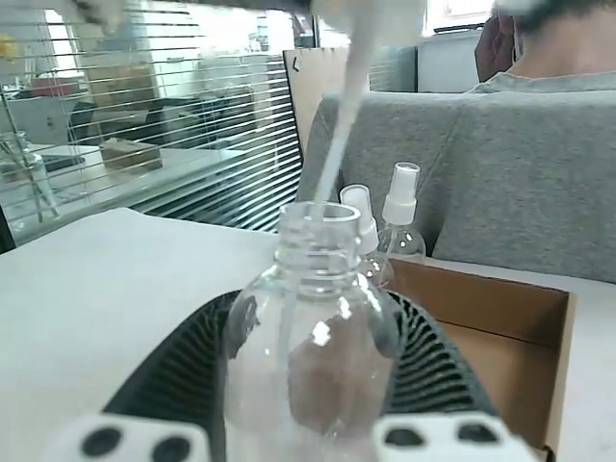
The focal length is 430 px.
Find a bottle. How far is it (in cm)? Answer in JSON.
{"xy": [311, 342], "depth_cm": 10.3}
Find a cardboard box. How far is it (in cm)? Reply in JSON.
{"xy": [512, 327], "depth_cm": 40.7}
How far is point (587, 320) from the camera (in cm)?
42.3
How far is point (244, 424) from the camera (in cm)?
10.6
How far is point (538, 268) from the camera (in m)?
0.504
